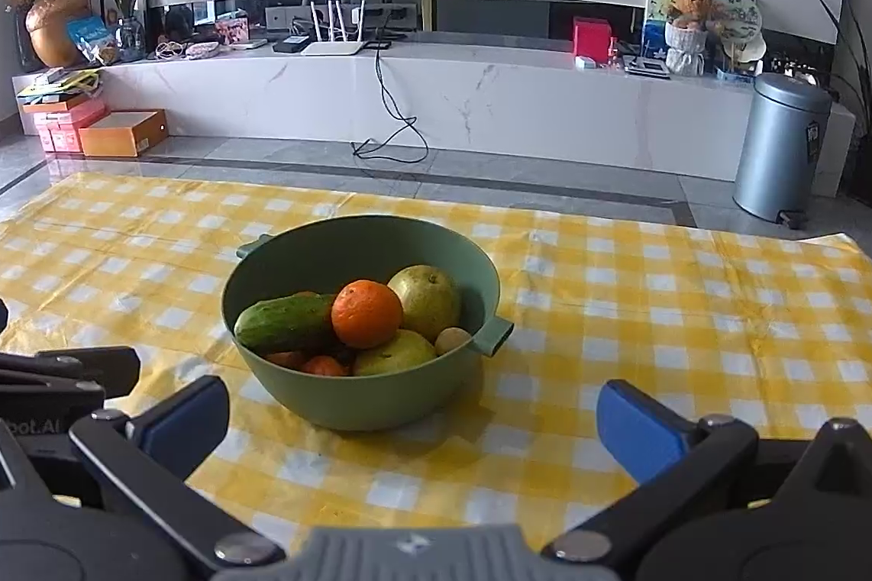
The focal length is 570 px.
> What would the coordinates of the cucumber be in the camera's reference frame (x forward, y left, z up), in centimeters?
(34.9, 7.5, -4.8)
